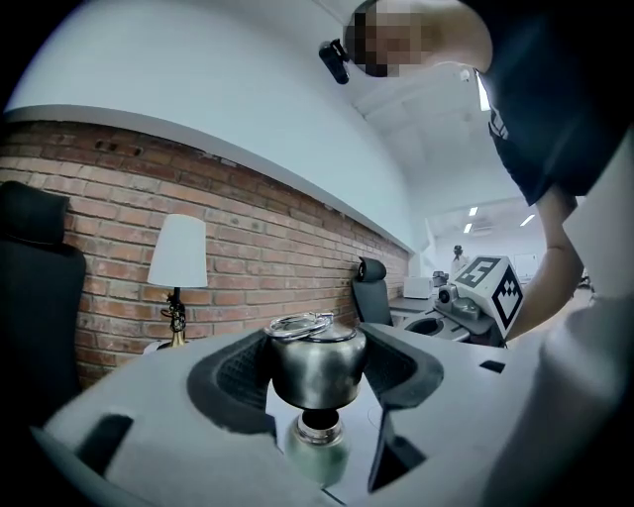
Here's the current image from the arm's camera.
Between the lid at pixel <315, 363> and the point at <408, 273>, the one that comes first in depth is the lid at pixel <315, 363>.
The z-distance from the camera to the point at <290, 141> is 58.2 centimetres.
Depth-wise, the point at <329, 299> exceeds the point at <191, 214> by 43.2 centimetres.
Ranking the point at <207, 250> and the point at <412, 218> by depth, the farther comes out as the point at <412, 218>.
From where the picture was taken, the point at <369, 144> is about 123.8 centimetres away.
The distance from the point at <191, 214> to the lid at pixel <315, 363> is 60.0 centimetres.
